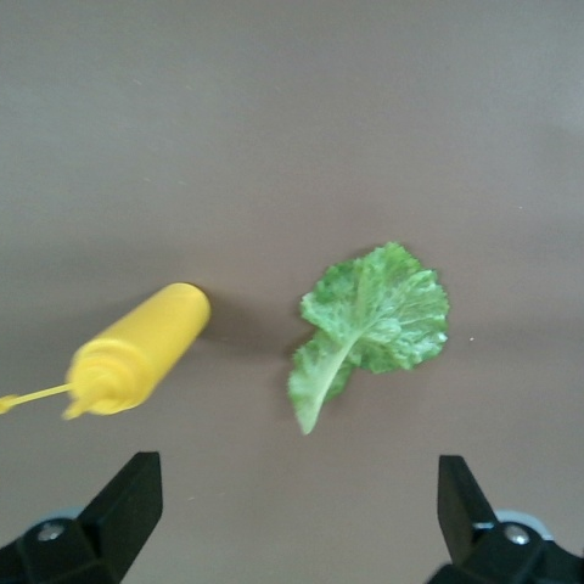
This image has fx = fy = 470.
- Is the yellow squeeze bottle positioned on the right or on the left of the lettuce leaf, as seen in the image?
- left
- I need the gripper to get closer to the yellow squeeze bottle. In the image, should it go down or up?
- up
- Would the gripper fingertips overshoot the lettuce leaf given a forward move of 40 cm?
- yes
